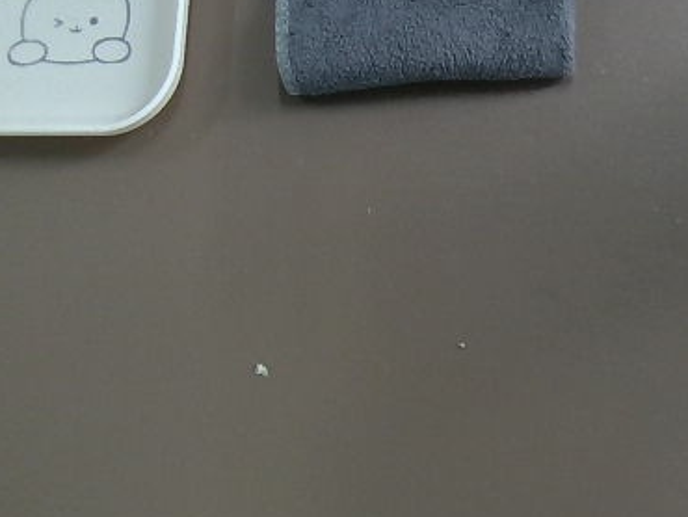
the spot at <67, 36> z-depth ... 40.9 cm
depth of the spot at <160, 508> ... 36.2 cm
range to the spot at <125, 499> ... 36.6 cm
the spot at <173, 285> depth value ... 37.7 cm
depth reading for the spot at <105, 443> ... 37.3 cm
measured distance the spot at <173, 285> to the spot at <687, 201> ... 21.5 cm
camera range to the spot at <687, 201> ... 32.5 cm
